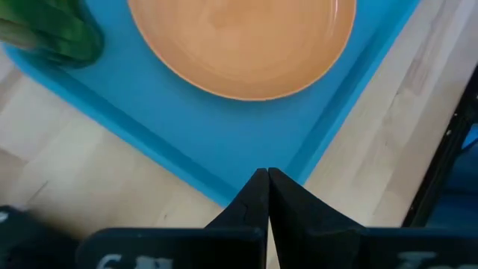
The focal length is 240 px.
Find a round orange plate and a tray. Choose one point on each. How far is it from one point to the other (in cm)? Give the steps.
Round orange plate: pixel (251, 48), depth ≈ 28.7 cm
Tray: pixel (213, 137), depth ≈ 27.6 cm
Gap across the image ≈ 11.4 cm
Depth gap = 28.7 - 27.6 = 1.1 cm
Total distance = √(gap across the image² + depth gap²) = √(11.4² + 1.1²) = 11.5 cm
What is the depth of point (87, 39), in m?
0.237
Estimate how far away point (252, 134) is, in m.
0.284
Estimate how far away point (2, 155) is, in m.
0.238
